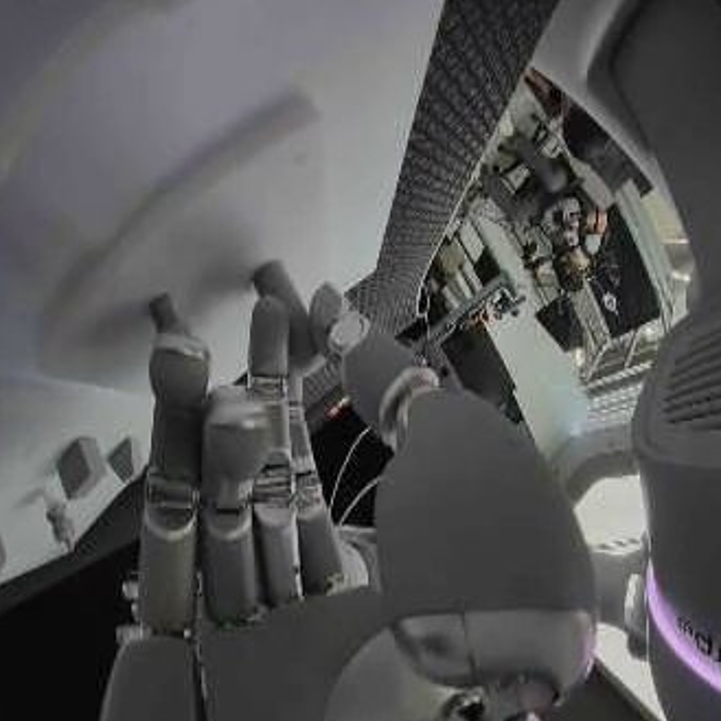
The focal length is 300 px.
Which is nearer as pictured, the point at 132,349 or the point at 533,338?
the point at 132,349

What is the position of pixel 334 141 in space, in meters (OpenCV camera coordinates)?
(-0.009, -0.066, 0.101)

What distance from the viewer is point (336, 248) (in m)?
0.17

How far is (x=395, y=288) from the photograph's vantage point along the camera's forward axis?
1.142 feet

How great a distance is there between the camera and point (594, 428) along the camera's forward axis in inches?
123.50

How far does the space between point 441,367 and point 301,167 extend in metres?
1.23

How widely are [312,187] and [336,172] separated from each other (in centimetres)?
1.3

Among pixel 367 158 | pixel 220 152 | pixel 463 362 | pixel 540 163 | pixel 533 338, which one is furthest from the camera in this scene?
pixel 533 338

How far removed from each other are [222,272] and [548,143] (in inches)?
99.15

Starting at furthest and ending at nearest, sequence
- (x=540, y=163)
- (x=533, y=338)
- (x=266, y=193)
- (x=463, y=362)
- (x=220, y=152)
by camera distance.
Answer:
(x=533, y=338) → (x=540, y=163) → (x=463, y=362) → (x=266, y=193) → (x=220, y=152)

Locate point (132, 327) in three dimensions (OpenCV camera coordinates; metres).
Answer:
(-0.082, -0.013, 0.089)

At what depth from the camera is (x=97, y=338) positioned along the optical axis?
0.08 m

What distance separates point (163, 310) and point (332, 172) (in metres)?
0.08

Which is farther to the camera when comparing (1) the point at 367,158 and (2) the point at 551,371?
(2) the point at 551,371

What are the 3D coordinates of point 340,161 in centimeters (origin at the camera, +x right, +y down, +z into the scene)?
(-0.8, -6.5, 11.2)

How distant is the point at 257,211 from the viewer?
9.8 cm

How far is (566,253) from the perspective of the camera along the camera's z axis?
2.03m

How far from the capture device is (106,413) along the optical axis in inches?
4.34

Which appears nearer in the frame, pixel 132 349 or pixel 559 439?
pixel 132 349

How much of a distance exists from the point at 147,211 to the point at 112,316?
0.03 m

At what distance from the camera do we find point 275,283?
119 millimetres

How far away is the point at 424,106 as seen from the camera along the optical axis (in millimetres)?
119
